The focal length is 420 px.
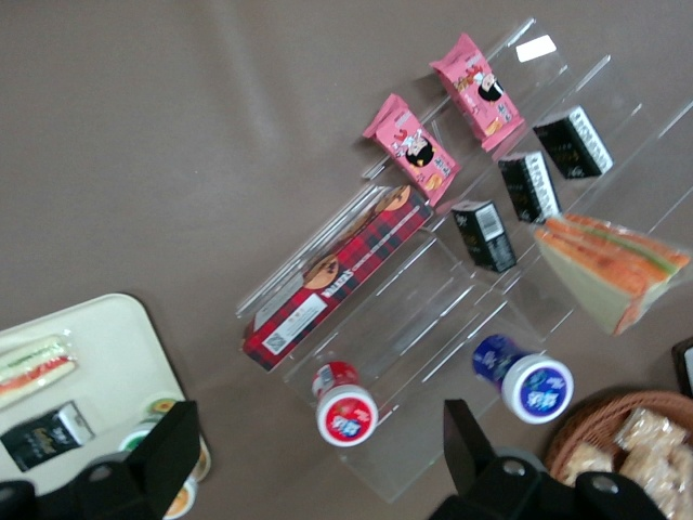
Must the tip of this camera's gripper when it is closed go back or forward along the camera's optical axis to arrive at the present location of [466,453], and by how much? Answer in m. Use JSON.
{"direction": "back", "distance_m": 0.046}

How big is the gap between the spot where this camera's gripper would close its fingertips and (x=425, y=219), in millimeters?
307

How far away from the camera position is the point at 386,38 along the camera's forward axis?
20.01 inches

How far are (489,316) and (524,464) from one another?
504mm

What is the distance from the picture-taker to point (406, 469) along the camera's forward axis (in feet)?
1.92

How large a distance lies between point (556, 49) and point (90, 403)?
0.74m

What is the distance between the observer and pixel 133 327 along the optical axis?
1.639ft

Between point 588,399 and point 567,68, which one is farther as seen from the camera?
point 588,399

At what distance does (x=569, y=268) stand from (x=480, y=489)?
347 millimetres

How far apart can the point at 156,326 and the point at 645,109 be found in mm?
717

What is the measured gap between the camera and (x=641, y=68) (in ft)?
1.87

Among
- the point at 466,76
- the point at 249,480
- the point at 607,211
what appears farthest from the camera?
the point at 607,211

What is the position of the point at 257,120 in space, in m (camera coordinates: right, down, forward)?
(-0.112, -0.167, 0.496)

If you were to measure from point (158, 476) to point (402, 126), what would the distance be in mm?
420

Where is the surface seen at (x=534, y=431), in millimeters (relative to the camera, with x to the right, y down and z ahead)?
(273, 255, 617)

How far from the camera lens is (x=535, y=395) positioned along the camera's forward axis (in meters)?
0.34

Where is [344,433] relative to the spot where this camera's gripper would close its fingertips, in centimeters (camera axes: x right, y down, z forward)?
(0.4, 10.6, 22.7)

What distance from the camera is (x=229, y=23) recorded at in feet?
1.57

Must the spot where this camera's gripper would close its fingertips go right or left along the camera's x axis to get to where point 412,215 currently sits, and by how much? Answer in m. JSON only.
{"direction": "right", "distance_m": 0.072}

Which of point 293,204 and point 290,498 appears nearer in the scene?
point 293,204

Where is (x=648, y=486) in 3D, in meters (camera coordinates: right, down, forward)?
(0.426, 0.325, 0.594)

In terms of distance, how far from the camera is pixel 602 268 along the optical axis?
1.151 ft

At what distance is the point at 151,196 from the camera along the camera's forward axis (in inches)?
19.18

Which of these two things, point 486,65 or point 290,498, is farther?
point 290,498

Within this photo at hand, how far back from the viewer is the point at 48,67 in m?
0.45

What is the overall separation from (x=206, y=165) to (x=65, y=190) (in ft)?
0.52

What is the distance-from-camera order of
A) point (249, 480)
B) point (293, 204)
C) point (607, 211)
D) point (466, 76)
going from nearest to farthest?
1. point (466, 76)
2. point (293, 204)
3. point (249, 480)
4. point (607, 211)
